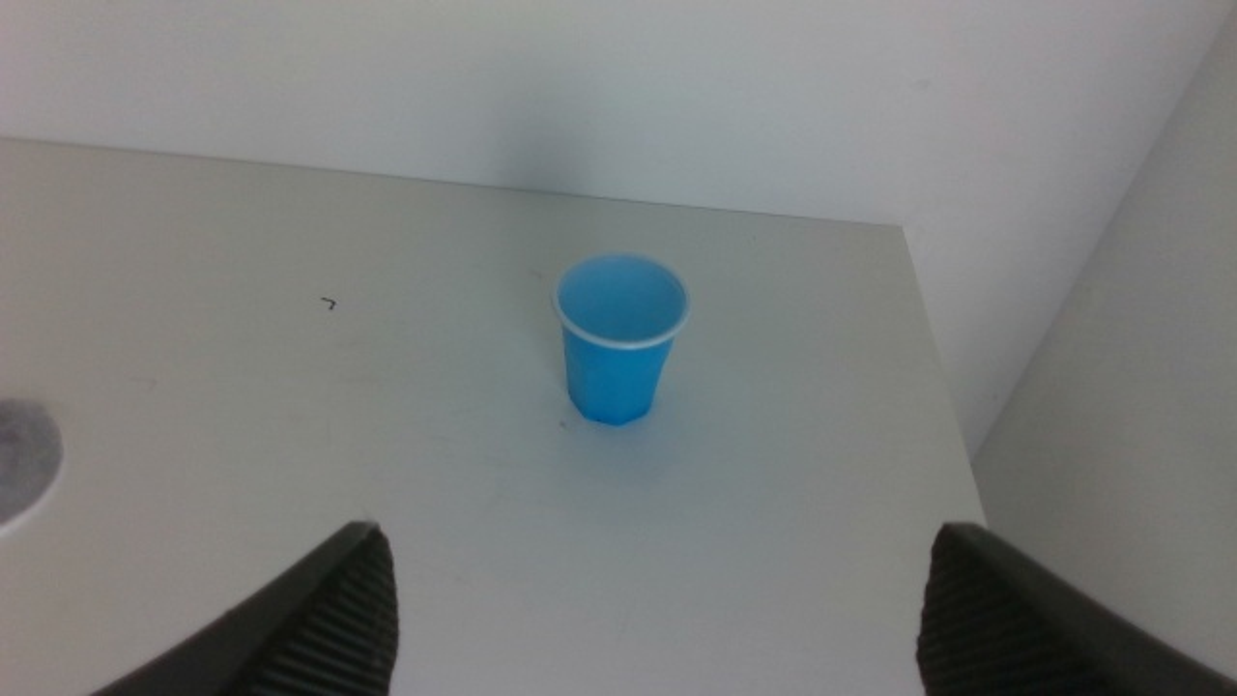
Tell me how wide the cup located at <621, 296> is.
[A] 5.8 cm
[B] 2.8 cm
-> A
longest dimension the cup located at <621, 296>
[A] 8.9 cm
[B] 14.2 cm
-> A
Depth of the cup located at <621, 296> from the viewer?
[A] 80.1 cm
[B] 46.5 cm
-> B
